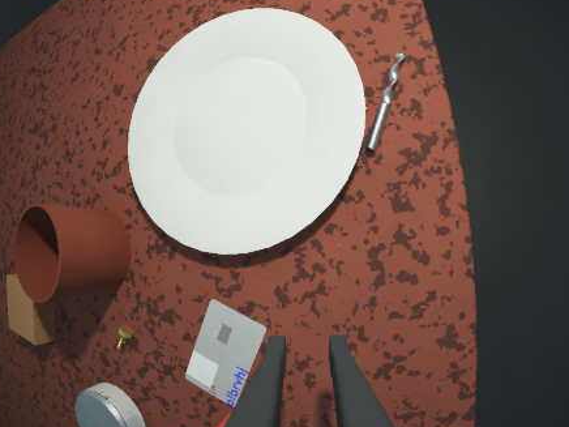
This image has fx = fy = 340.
closer to viewer the box at (29, 314) vs the can at (110, 418): The can
real distance the bolt at (125, 333) to the mug at (81, 252): 9.4 centimeters
the point at (189, 9) distance to camera: 31.0 centimeters
